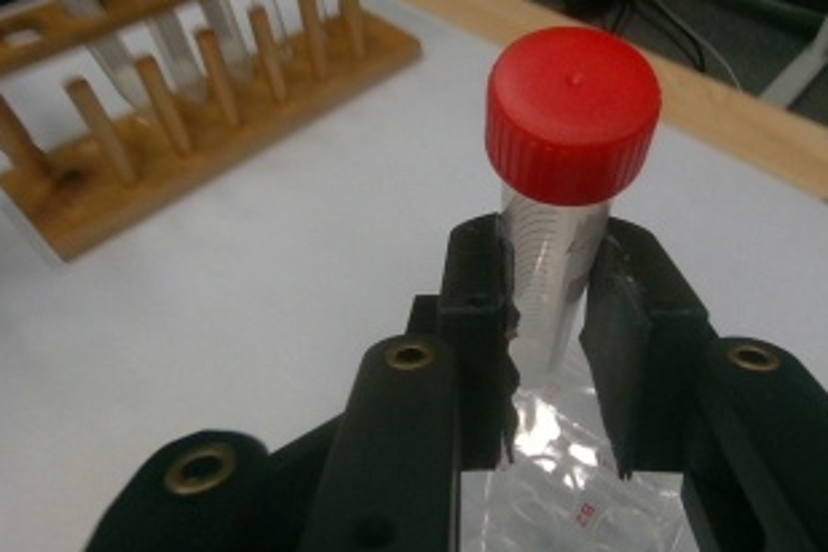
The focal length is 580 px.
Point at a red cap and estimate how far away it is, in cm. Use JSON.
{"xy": [574, 87], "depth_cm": 5.7}
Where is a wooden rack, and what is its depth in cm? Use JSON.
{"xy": [87, 188], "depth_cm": 28.8}
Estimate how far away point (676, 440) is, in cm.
7.9
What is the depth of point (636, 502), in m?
0.187
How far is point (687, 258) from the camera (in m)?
0.293
